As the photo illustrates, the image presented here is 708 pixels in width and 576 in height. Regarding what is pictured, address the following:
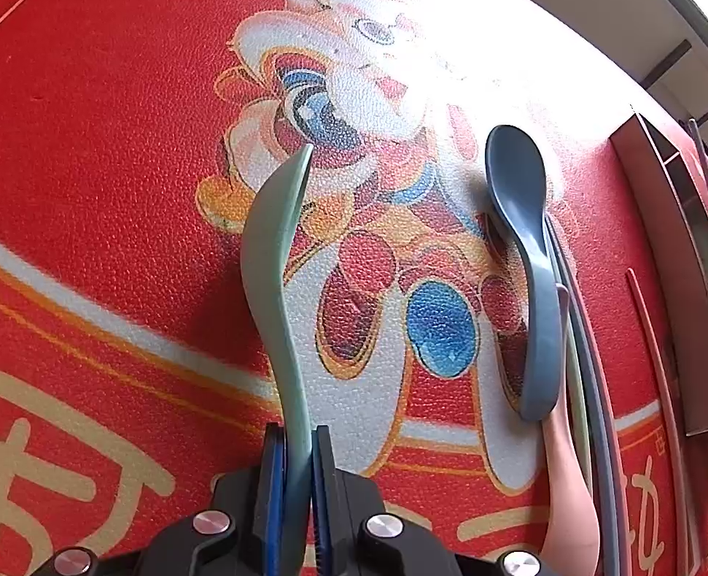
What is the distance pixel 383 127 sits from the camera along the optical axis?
20.8cm

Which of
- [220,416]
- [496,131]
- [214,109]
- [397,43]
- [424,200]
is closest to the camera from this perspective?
[220,416]

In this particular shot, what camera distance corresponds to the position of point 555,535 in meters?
0.138

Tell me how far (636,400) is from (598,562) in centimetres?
9.4

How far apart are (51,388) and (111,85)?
0.127m

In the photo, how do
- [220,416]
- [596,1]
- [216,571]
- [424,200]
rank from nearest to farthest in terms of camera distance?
1. [216,571]
2. [220,416]
3. [424,200]
4. [596,1]

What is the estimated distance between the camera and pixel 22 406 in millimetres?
97

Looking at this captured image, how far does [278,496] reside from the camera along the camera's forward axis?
87mm

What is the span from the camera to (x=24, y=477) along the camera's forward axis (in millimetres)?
89

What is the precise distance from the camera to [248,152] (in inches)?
6.58

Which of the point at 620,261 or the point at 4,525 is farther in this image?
the point at 620,261

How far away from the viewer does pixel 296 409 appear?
11.0cm

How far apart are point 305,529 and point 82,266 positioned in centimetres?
10.2

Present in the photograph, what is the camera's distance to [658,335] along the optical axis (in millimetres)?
252

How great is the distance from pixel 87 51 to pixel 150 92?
4.5 centimetres

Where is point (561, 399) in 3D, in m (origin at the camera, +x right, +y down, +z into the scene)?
(0.090, 0.045, 0.175)

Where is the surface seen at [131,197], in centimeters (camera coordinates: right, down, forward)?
(-7.5, -3.2, 13.8)

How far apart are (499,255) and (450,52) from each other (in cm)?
16.8

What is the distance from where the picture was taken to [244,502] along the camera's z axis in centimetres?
8.3

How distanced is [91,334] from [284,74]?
150mm

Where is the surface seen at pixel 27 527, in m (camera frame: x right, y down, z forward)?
(-0.086, 0.064, 0.084)

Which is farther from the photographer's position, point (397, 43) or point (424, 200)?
point (397, 43)
